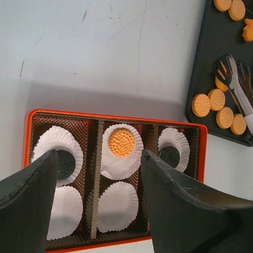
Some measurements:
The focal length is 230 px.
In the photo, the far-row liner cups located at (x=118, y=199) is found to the right of the gripper.
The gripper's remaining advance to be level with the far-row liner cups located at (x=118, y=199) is 2.9 in.
